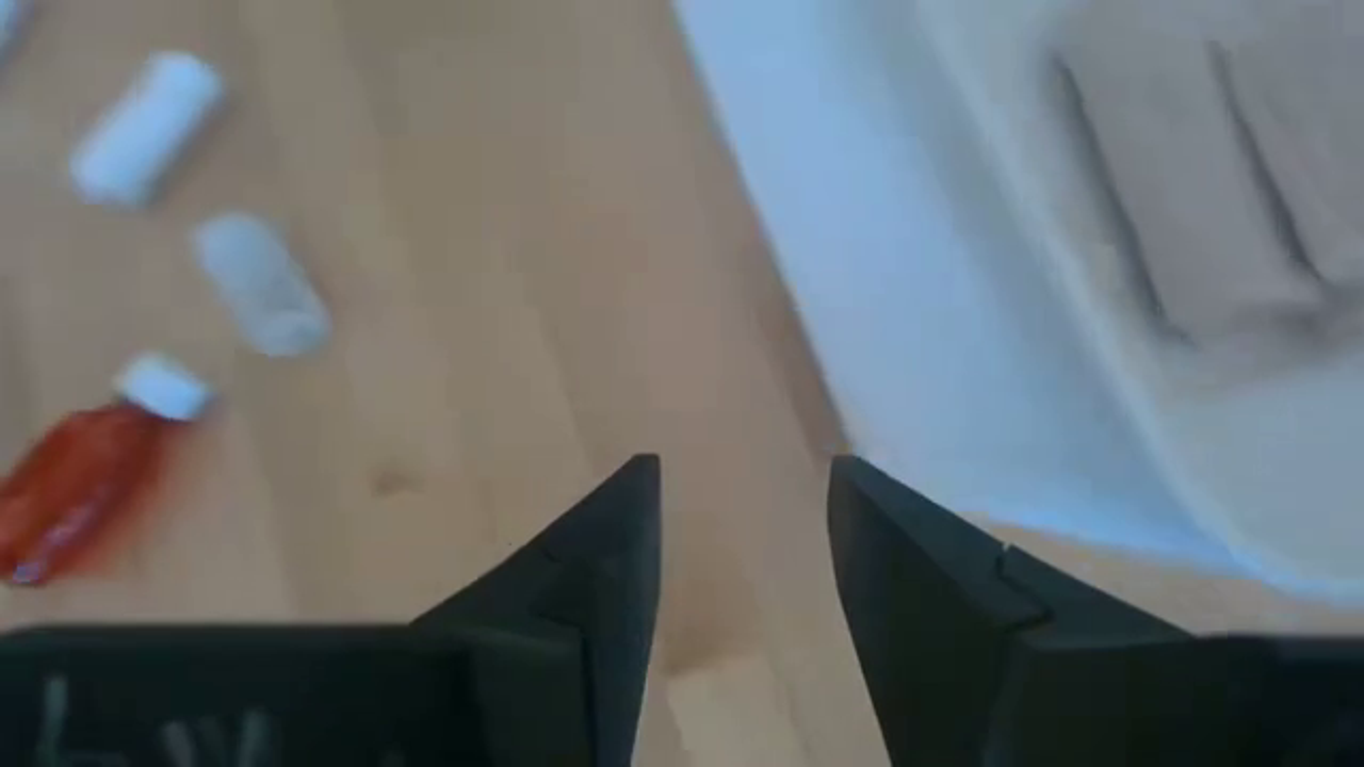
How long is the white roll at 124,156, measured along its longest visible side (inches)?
Probably 3.3 inches.
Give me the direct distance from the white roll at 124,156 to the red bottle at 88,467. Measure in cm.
Straight line: 14.7 centimetres.
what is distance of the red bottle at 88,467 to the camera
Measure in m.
The red bottle at 88,467 sits about 0.280 metres away.
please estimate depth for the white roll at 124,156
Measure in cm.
Maybe 32.0 centimetres.
